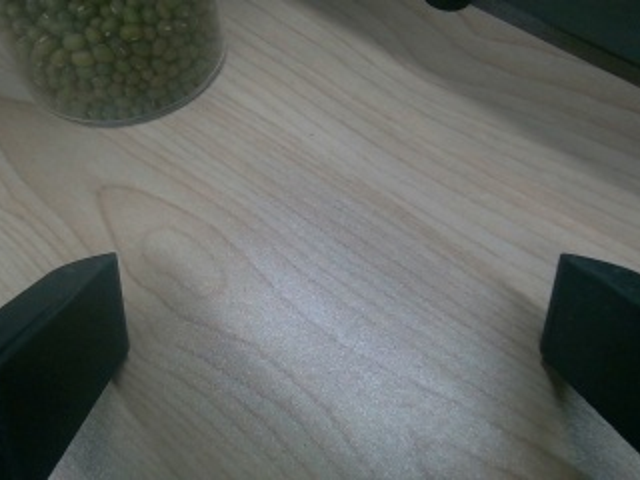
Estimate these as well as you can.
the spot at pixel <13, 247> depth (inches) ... 3.6
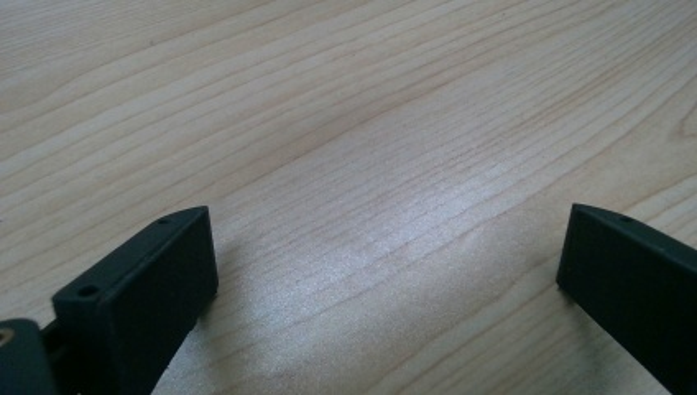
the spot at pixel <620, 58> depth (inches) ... 5.5
